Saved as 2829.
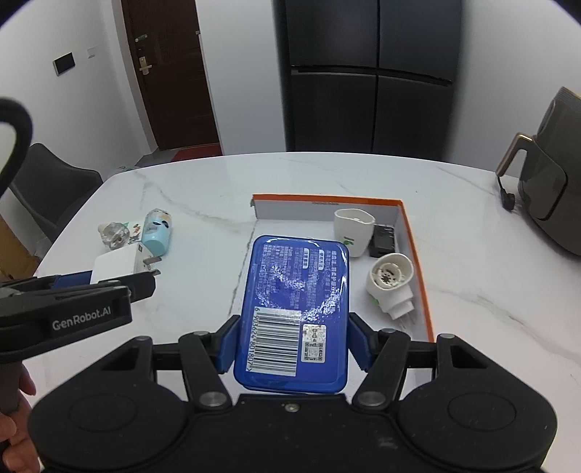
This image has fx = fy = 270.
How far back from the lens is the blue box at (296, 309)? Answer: 12.6 cm
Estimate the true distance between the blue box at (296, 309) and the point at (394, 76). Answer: 132.2 cm
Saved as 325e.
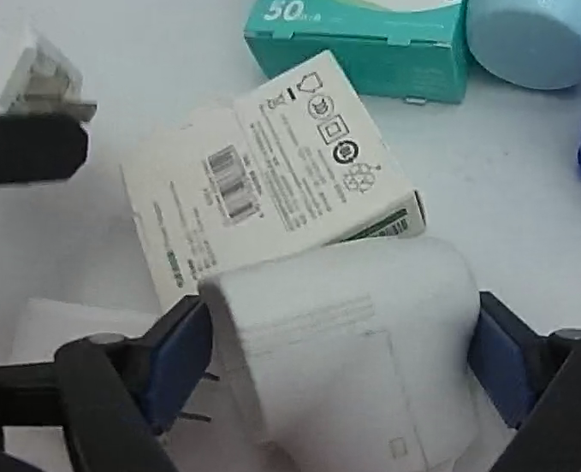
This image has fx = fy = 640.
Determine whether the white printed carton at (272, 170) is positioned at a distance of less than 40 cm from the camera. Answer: yes
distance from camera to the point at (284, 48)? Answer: 19.8 cm
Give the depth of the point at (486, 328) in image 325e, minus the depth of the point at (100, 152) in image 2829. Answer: -149.6 cm
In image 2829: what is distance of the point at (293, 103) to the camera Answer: 116.7 cm
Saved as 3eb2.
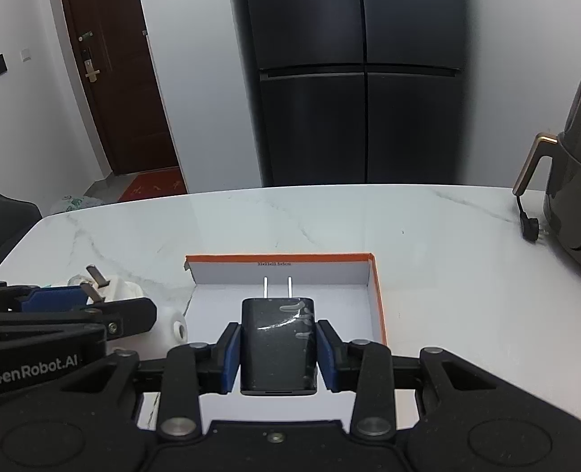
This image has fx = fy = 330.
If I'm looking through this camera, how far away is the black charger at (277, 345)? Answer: 12.7 cm
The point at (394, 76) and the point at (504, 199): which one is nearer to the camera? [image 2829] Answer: the point at (504, 199)
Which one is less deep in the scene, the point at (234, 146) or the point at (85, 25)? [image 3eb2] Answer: the point at (234, 146)
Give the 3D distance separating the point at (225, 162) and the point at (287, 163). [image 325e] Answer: 1.9 cm
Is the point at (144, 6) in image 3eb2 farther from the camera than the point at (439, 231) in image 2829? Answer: yes
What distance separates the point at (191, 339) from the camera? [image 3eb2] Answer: 35.9 cm
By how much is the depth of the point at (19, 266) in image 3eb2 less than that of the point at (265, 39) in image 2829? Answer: 40.3 cm
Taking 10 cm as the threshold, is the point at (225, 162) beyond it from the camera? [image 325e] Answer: yes
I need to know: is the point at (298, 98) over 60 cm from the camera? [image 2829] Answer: yes
